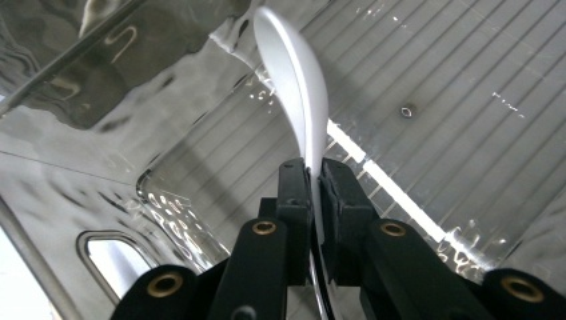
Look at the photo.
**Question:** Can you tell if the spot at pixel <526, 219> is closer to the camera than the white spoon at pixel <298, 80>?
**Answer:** nope

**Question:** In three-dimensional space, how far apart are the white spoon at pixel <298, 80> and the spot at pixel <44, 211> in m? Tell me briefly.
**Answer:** Roughly 0.09 m in a straight line.

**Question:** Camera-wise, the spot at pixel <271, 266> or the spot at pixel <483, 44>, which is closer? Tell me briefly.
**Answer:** The spot at pixel <271, 266> is closest.

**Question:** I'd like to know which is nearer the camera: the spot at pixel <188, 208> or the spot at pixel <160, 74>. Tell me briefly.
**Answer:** The closer one is the spot at pixel <160, 74>.

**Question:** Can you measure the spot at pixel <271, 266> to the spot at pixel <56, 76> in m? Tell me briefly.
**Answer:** 0.08 m or so.

